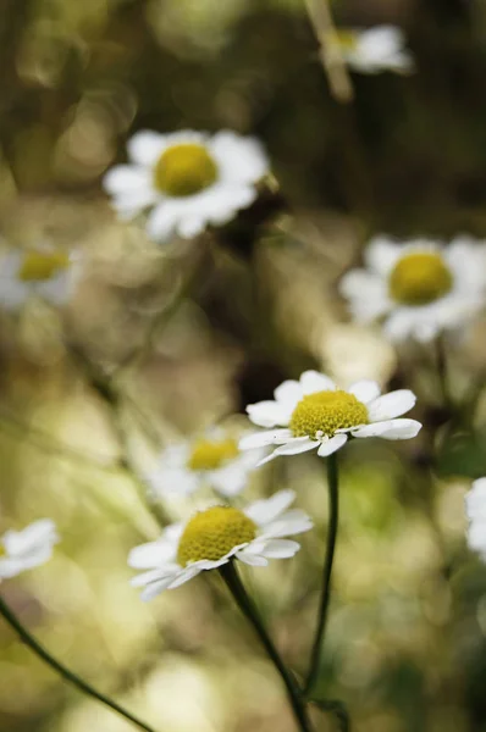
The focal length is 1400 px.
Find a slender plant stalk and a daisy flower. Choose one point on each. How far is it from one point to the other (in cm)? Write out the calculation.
Slender plant stalk: at (326, 572), depth ≈ 15.6 cm
Daisy flower: at (219, 542), depth ≈ 16.2 cm
Gap in the image plane ≈ 1.2 cm
Depth gap = 16.2 − 15.6 = 0.6 cm
Total distance = √(gap in the image plane² + depth gap²) = √(1.2² + 0.6²) = 1.3 cm
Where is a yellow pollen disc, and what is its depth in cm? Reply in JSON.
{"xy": [326, 414], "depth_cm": 16.1}
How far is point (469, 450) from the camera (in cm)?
20.0
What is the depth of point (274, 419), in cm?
16.8
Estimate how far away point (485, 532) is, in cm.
14.6
